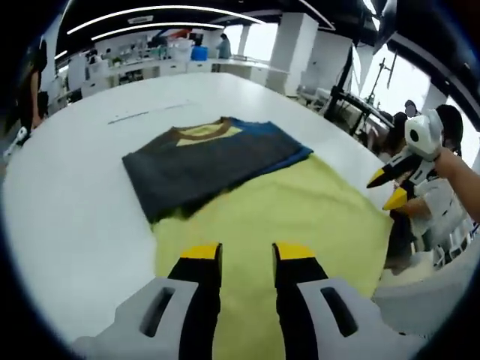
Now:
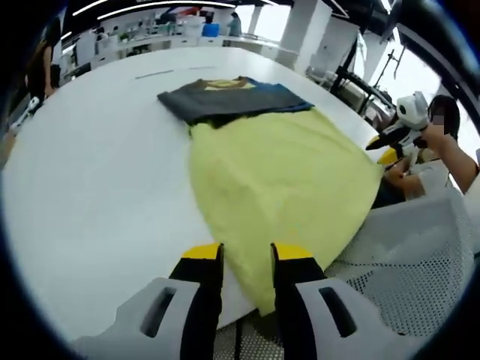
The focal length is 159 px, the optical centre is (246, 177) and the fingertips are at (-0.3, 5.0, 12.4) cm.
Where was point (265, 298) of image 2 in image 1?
out of view
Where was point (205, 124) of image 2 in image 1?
[171, 218]
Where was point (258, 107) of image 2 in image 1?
[242, 172]
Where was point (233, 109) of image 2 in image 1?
[209, 186]
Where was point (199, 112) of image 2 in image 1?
[163, 200]
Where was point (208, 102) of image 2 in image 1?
[178, 173]
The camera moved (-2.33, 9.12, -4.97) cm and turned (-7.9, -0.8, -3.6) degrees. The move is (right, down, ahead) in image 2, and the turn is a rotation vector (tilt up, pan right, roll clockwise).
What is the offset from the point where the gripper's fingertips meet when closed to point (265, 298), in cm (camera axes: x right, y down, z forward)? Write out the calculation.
Match in image 1: out of view, so can't triangulate
Estimated depth: about 10.7 cm
Right of the camera: about 1.6 cm
Down from the camera: about 10.5 cm
Offset = (right, down, depth) - fingertips = (1.6, 10.5, 10.7) - (-0.3, 5.0, 12.4) = (1.9, 5.5, -1.7) cm
Between the fingers? no
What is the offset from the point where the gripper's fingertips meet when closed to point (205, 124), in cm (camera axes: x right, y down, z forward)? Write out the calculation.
Match in image 1: (171, 218)
Lens distortion: too large to triangulate
Estimated depth: about 21.3 cm
Right of the camera: about -5.8 cm
Down from the camera: about -7.5 cm
Offset = (right, down, depth) - fingertips = (-5.8, -7.5, 21.3) - (-0.3, 5.0, 12.4) = (-5.5, -12.5, 8.9) cm
Between the fingers? no
